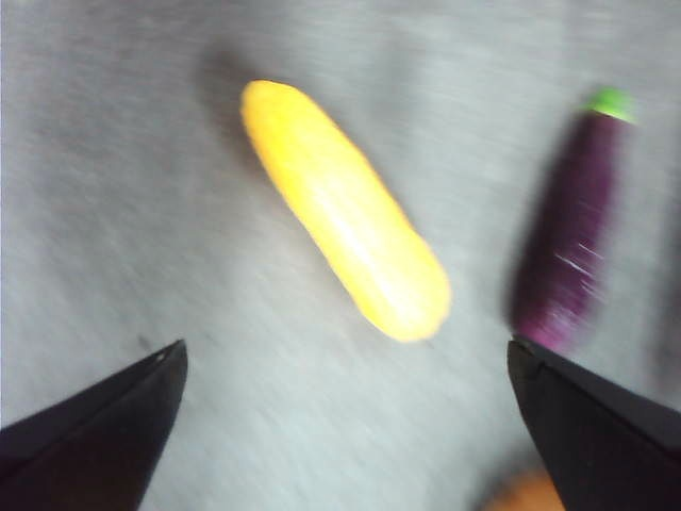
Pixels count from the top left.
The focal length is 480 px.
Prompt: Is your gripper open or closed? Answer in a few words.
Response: It is open.

Prompt: Out of the surface at x=519, y=200 and the surface at x=593, y=465, which is closer in?
Response: the surface at x=593, y=465

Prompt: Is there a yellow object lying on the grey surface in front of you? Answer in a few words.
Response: Yes, there is.

Prompt: In three-dimensional space, how far apart are the surface at x=593, y=465 and the corn seen at x=343, y=210? (in centimeters) A rough figure will do.
Response: 14 centimetres

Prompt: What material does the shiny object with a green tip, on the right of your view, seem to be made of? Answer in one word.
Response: Plastic

Prompt: How far from the camera would you say the corn seen at x=343, y=210 is? (in centimeters) A rough figure will do.
Response: 21 centimetres

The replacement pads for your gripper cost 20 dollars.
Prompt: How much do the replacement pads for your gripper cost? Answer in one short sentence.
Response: They cost 20 dollars.

